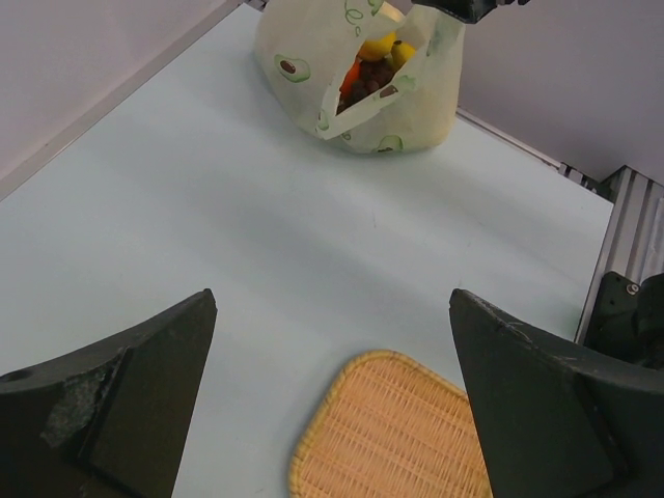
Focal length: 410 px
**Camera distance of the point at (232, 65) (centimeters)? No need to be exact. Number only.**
63

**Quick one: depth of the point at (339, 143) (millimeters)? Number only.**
580

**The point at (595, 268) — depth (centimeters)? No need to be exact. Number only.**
57

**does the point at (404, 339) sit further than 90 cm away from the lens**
No

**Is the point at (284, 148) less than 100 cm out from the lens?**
Yes

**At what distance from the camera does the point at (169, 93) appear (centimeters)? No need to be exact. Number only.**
58

